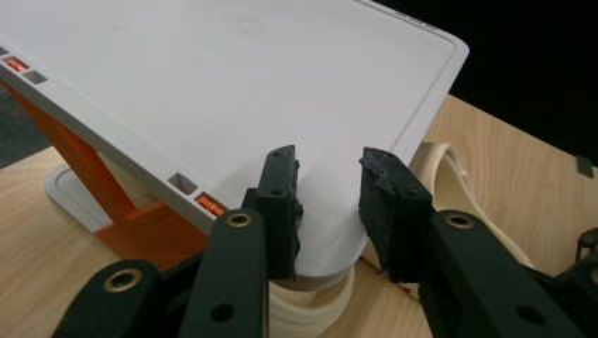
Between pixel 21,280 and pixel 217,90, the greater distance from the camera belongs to pixel 21,280.
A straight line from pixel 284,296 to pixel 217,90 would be 0.13 metres long.
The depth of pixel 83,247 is 0.25 metres.
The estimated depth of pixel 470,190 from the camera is 0.29 metres.
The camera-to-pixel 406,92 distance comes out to 0.17 metres.
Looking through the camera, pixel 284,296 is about 0.19 metres away.
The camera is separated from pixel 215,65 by 0.16 metres.
